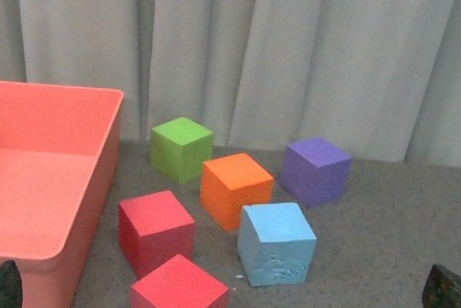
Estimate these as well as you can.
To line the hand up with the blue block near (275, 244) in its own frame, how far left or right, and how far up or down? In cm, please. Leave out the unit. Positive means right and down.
8.8, 20.3
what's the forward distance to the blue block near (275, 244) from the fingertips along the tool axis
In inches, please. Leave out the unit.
11.6
